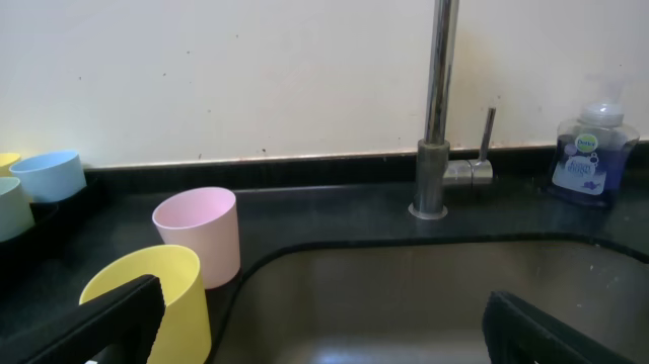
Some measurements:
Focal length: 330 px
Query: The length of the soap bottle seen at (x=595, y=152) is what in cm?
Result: I'd guess 11.9 cm.
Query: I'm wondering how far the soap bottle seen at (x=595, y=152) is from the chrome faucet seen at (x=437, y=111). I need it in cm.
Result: ~17.7 cm
